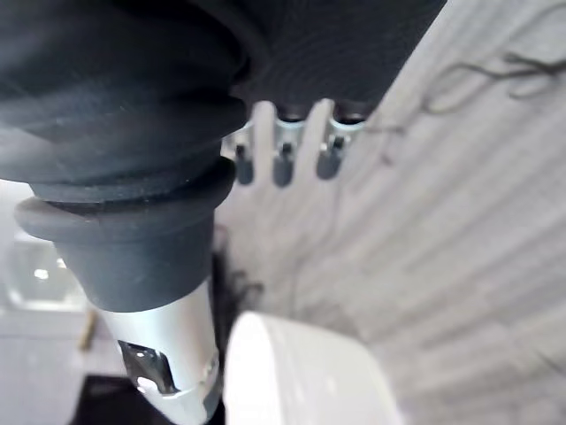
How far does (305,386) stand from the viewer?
0.62m

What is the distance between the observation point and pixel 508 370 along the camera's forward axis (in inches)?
21.33

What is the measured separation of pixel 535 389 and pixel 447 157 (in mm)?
539

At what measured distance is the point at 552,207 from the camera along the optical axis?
1.656 ft

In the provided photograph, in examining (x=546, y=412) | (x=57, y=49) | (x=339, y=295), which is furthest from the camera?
(x=339, y=295)

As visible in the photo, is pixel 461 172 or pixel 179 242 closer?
pixel 179 242

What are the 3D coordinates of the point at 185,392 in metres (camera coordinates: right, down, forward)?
(-0.033, 0.062, 0.097)

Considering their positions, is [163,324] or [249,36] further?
[163,324]

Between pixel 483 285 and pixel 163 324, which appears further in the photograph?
pixel 483 285

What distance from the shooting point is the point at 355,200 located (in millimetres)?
1042

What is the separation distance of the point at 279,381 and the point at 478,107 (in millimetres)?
806

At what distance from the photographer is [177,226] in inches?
2.01

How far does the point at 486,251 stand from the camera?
605 millimetres

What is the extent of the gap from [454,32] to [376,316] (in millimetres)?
858

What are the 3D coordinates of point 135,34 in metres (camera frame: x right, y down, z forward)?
(-0.017, -0.023, 0.032)

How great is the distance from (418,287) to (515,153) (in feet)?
1.29

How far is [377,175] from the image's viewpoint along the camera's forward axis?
3.103 ft

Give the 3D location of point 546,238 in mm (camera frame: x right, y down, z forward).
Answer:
(524, 31, 509)

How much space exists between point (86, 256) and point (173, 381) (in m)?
0.06

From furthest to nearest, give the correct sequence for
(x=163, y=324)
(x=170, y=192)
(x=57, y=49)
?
(x=163, y=324) → (x=170, y=192) → (x=57, y=49)

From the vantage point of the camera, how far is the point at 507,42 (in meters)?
0.59

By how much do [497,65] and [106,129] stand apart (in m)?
0.86

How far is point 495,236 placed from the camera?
59.1 cm
